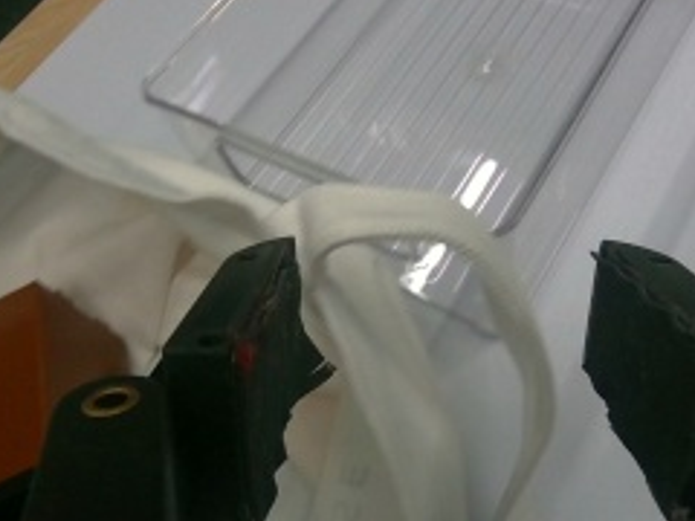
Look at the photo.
**Looking at this photo, is the spot at (427, 421) or the spot at (302, 421) farther from where the picture was taken? Answer in JSON.**
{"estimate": "spot at (302, 421)"}

**How much is the distance from the spot at (490, 117) to the spot at (386, 383), in cm? Answer in JSON.**
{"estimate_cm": 17.7}

**Give me the range from the camera to the spot at (653, 15). Give it in cm. Answer in JSON.**
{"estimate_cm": 29.9}

**Is it the case that the spot at (430, 441) is closer to the camera than the spot at (490, 117)? Answer in JSON.**
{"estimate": true}

**Compare the depth of the spot at (664, 146) and the spot at (386, 383); which is closer to the camera? Answer in JSON.**
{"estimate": "spot at (386, 383)"}

